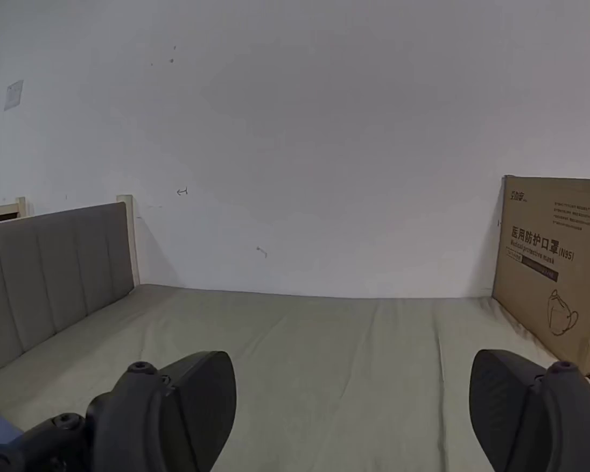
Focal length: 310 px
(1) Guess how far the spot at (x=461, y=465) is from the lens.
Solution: 35.3 cm.
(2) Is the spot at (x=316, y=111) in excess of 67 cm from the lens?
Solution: Yes.
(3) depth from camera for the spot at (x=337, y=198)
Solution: 108.1 cm.
